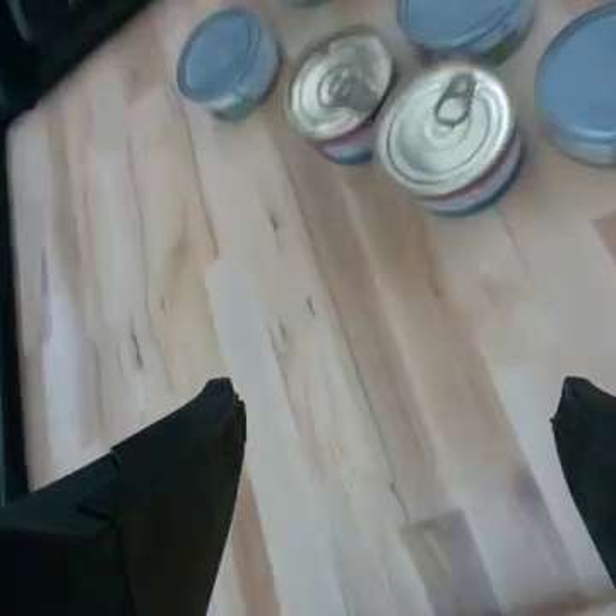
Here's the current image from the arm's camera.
In the gripper's forward direction, the gap from the tips to the blue-and-red labelled tin at (344, 76) measures 12.0 in.
You point straight at the blue-and-red labelled tin at (344, 76) after moving 0.5 in to the left and 3.1 in up.
